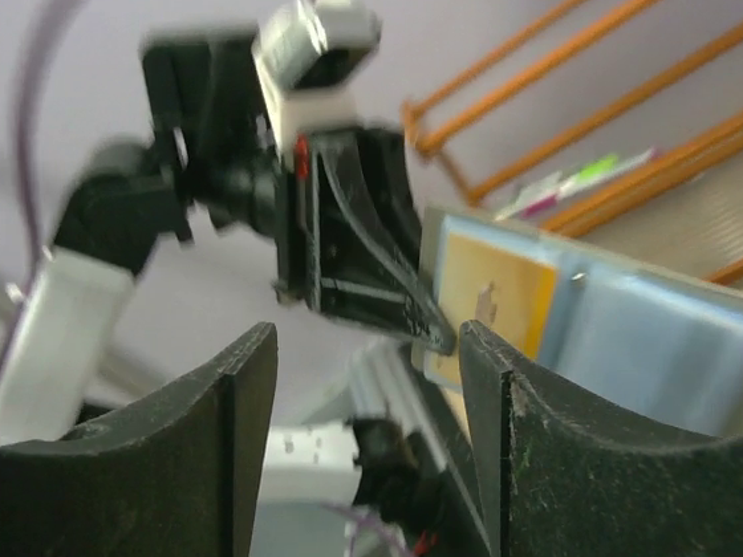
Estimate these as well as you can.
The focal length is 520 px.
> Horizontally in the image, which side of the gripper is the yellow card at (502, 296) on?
Right.
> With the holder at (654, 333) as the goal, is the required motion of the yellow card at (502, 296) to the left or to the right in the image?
Right.
